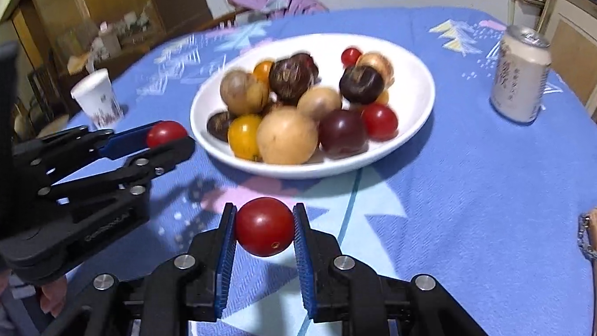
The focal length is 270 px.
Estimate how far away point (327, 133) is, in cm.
20.4
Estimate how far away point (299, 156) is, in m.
0.188
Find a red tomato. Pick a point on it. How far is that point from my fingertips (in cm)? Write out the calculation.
Where the fingertips would meet: pixel (267, 217), depth ≈ 12.9 cm
Red tomato: pixel (264, 224), depth ≈ 10.7 cm
Ahead = object depth - fingertip depth = 10.7 - 12.9 = -2.2 cm
Right of the fingertips ≈ -0.1 cm
Down from the fingertips ≈ -0.3 cm
Straight-line distance = √(ahead² + right² + down²) = √((-2.2)² + (-0.1)² + (-0.3)²) = 2.2 cm
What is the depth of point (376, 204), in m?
0.184
